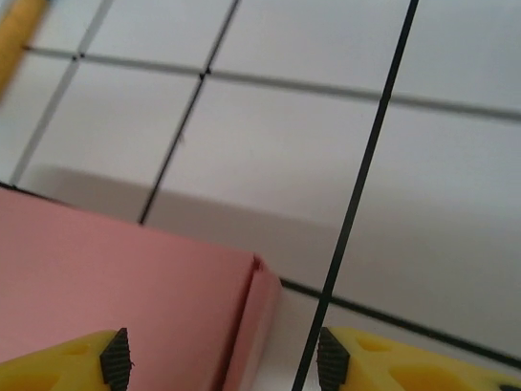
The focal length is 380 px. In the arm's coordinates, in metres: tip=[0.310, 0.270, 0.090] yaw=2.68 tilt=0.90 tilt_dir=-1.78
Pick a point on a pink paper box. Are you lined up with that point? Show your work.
Pink paper box: at (199, 298)
Spot straight below the gripper: (252, 353)
Gap right in the picture ≈ -0.017 m
Gap up in the picture ≈ 0.018 m
Picture right, in the arm's axes = (cos(yaw), sin(yaw)) = (cos(2.68), sin(2.68)) = (-0.895, 0.445)
Picture up, in the arm's axes = (-sin(yaw), cos(yaw)) = (-0.445, -0.895)
Move = gap right × picture right + gap up × picture up = -0.017 × (-0.895, 0.445) + 0.018 × (-0.445, -0.895) = (0.007, -0.024) m
New position = tip + move = (0.310, 0.270) + (0.007, -0.024) = (0.317, 0.246) m
Distance to move = √(0.007² + (-0.024)²) = 0.025 m
Lined up (within 0.02 m)? 0.025 ≥ 0.02, so no
